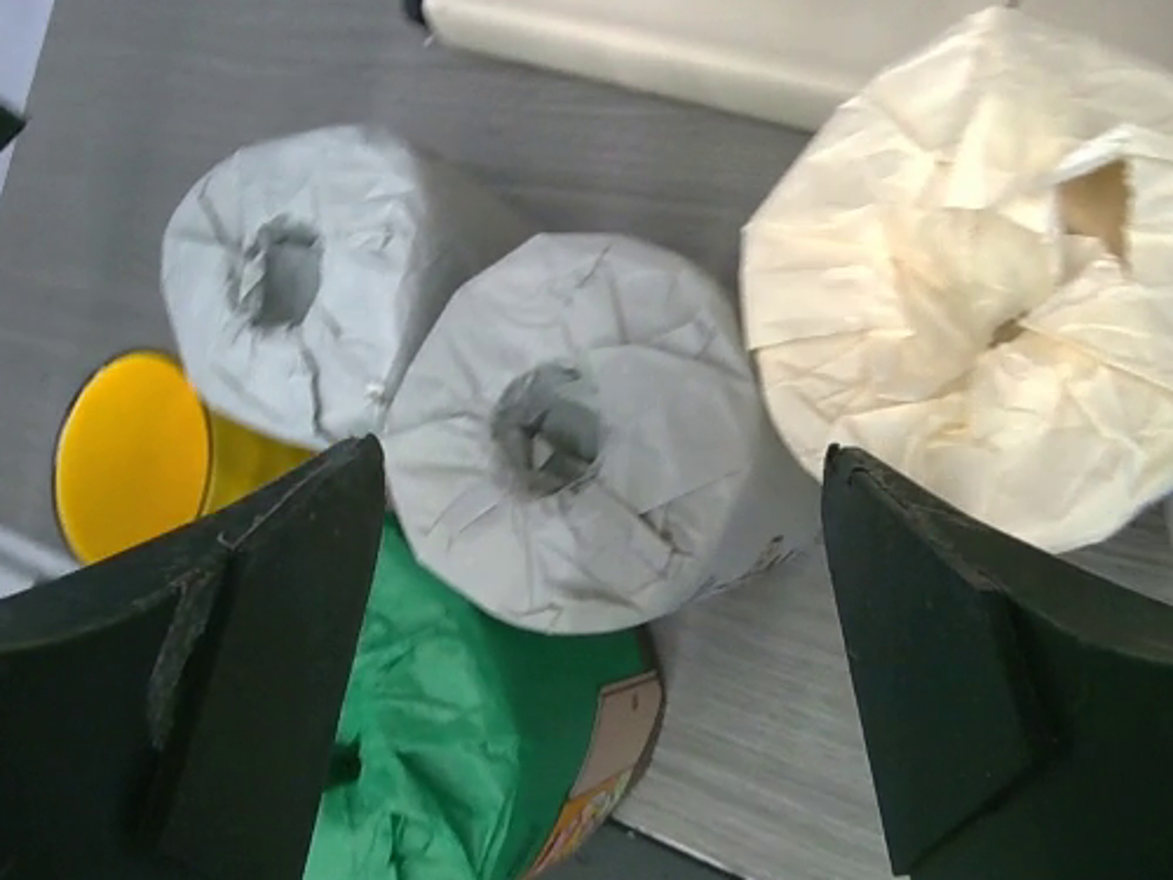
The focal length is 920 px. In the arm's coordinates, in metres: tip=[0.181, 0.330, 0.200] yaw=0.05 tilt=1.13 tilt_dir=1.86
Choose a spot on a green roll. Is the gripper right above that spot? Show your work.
Green roll: pixel (493, 740)
Where the gripper would land: (744, 496)
Error right in the picture ≈ -0.066 m
Error up in the picture ≈ -0.060 m
Picture right, in the arm's axes = (cos(yaw), sin(yaw)) = (cos(0.05), sin(0.05)) = (0.999, 0.050)
Picture up, in the arm's axes = (-sin(yaw), cos(yaw)) = (-0.050, 0.999)
Move = error right × picture right + error up × picture up = -0.066 × (0.999, 0.050) + (-0.060) × (-0.050, 0.999) = (-0.063, -0.063) m
Goal = tip + move = (0.181, 0.330) + (-0.063, -0.063) = (0.118, 0.267) m
Length of the move = √((-0.063)² + (-0.063)²) = 0.089 m
Lined up (within 0.02 m)? 0.089 ≥ 0.02, so no
